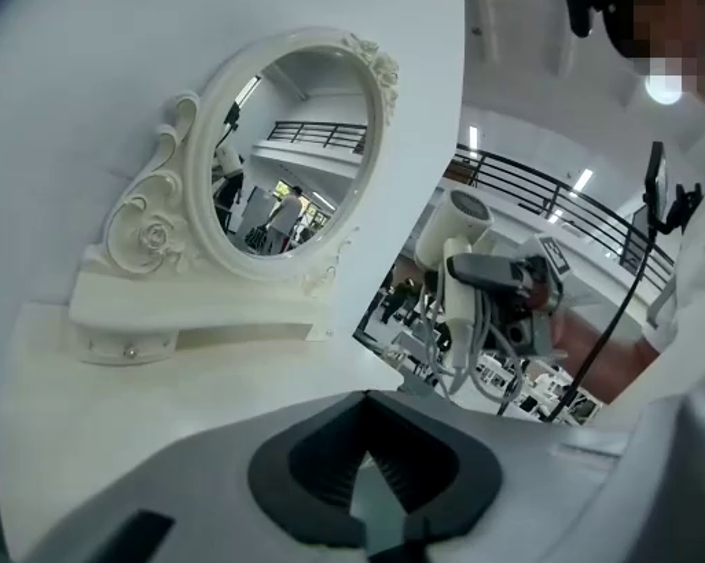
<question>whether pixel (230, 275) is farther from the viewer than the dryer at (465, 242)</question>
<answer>yes</answer>
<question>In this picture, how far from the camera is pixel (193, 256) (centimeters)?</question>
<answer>37.5</answer>
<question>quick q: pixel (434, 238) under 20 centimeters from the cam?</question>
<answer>no</answer>
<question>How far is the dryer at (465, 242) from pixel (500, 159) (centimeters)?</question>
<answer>380.9</answer>
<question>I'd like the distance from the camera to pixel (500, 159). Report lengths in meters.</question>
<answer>2.647</answer>
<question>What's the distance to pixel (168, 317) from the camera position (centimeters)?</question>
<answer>28.0</answer>
